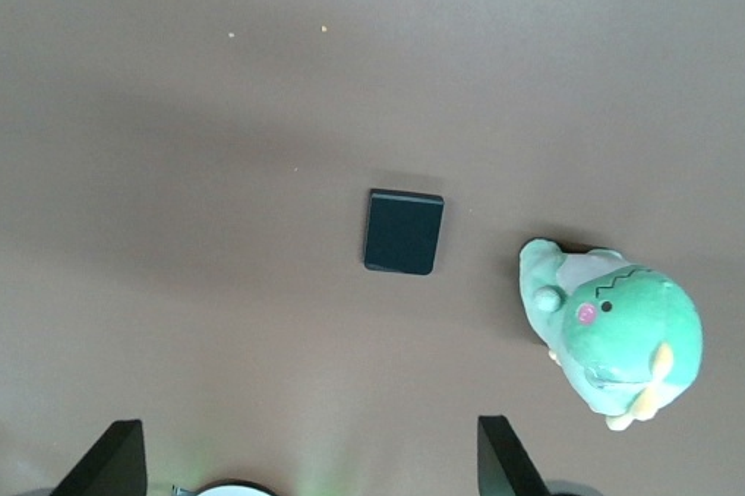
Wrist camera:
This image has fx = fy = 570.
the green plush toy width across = 11 cm.
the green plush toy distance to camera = 42 cm.
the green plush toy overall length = 18 cm.
